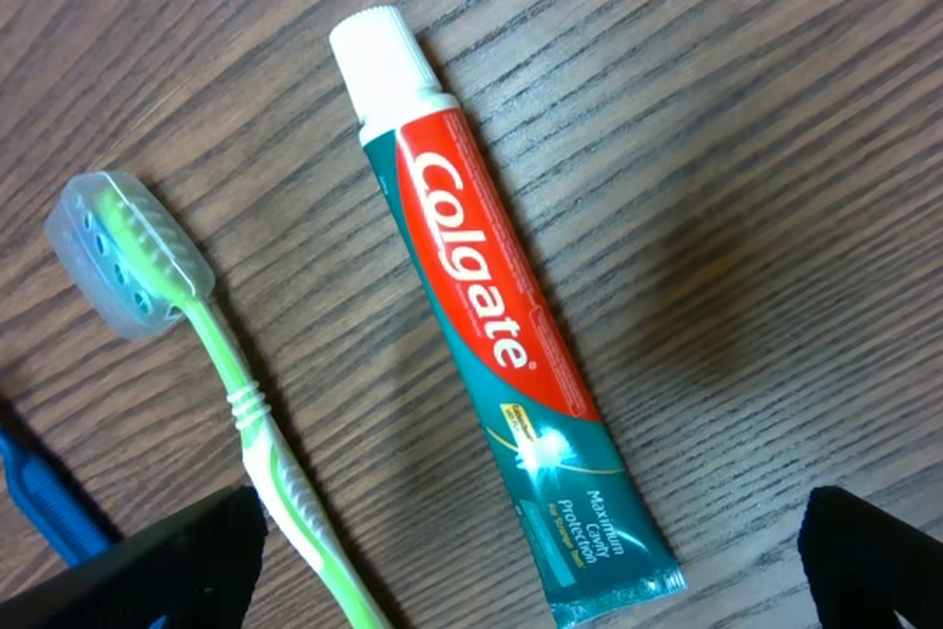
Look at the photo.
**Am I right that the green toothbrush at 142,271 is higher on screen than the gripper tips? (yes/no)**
yes

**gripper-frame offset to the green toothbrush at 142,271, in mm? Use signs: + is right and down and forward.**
-88, -26, 49

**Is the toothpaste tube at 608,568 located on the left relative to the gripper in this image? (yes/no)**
no

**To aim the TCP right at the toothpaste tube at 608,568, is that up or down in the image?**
down

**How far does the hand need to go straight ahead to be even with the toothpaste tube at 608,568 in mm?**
25

